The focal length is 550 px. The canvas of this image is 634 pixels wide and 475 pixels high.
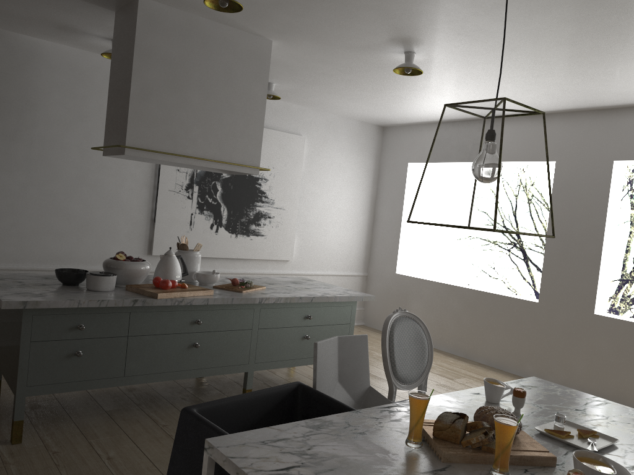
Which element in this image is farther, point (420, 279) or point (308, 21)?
point (420, 279)

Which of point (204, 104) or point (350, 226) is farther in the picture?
point (350, 226)

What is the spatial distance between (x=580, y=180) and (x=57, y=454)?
429 centimetres

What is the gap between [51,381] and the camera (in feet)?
8.96

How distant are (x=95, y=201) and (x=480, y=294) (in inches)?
143

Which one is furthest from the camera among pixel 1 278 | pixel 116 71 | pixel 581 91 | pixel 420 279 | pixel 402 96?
pixel 420 279

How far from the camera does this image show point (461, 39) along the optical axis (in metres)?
3.23

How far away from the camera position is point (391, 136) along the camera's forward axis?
6416 mm

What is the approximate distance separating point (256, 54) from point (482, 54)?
1.44 m

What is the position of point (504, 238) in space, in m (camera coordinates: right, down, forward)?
(1.93, 0.01, 5.65)

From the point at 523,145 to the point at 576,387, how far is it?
7.16 feet

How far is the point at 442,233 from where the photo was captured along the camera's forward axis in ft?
20.5

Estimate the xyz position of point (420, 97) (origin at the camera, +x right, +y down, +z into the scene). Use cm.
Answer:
(91, -123, 480)

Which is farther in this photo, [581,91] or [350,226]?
[350,226]

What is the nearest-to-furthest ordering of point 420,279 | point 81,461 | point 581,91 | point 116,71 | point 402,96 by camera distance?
point 81,461
point 116,71
point 581,91
point 402,96
point 420,279

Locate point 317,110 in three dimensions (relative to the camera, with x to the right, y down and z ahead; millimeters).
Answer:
(10, -1368, 5903)

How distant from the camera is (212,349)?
3.27m

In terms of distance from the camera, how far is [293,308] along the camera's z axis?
362cm

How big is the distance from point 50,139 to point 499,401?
150 inches

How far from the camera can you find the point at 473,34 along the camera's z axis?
123 inches

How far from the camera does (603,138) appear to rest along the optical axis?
4521 mm

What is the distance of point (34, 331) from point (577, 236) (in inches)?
162

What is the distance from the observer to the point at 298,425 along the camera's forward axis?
1.76 metres
